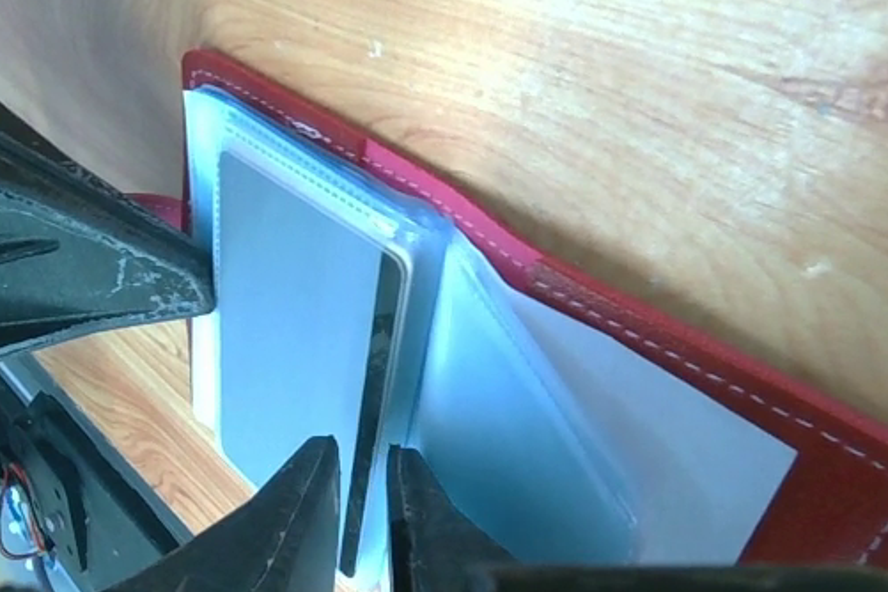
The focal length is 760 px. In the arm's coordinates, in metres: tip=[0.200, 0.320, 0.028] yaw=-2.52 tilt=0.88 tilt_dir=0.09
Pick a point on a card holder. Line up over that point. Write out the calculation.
Card holder: pixel (709, 467)
Spot straight below the gripper: (414, 428)
Error right in the image ~ 0.062 m
Error up in the image ~ 0.025 m (measured in the arm's xy plane; from this camera angle, the point appears below the landing spot)
Image right, in the arm's axes = (cos(yaw), sin(yaw)) = (cos(-2.52), sin(-2.52)) = (-0.813, -0.582)
Image up, in the arm's axes = (-sin(yaw), cos(yaw)) = (0.582, -0.813)
Move = error right * image right + error up * image up = 0.062 * (-0.813, -0.582) + 0.025 * (0.582, -0.813) = (-0.036, -0.056) m
Target = tip + move = (0.200, 0.320) + (-0.036, -0.056) = (0.164, 0.264) m
Distance to move = sqrt((-0.036)**2 + (-0.056)**2) = 0.067 m
Lined up before moving (within 0.02 m)? 0.067 >= 0.02, so no
